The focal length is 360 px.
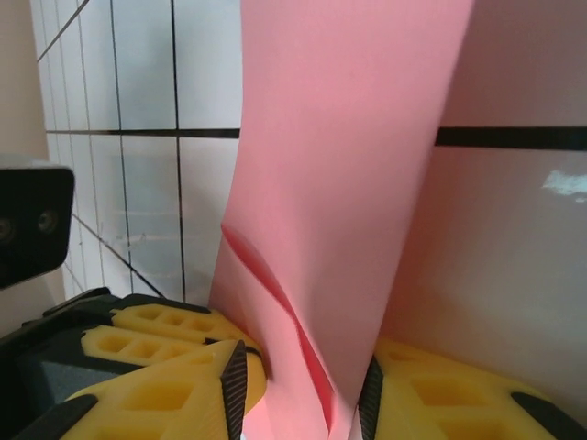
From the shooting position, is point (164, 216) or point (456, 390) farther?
point (164, 216)

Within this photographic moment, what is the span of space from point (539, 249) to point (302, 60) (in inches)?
2.92

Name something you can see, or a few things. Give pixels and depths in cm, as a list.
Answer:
- loosely doubled paper (339, 165): 9.1 cm

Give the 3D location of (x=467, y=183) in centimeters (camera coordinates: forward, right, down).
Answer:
(7.4, 3.6, -0.8)

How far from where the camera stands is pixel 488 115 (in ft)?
0.23

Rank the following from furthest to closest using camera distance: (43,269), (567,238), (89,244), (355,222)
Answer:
(89,244) > (43,269) > (355,222) > (567,238)

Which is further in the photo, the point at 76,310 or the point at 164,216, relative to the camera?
the point at 164,216

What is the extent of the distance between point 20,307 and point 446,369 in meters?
0.15

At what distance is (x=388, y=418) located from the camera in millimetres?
63

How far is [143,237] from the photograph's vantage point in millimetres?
242

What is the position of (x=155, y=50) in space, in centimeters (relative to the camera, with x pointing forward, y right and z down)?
(18.9, -7.2, -9.1)

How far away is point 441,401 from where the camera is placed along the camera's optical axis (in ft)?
0.23

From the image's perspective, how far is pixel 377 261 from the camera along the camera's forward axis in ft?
0.28

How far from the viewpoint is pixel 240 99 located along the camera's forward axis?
13.3 centimetres

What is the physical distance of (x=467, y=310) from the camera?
0.253 feet

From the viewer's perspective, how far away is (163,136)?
194 millimetres

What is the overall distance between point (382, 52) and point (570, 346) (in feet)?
0.22

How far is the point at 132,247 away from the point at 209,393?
22.7cm
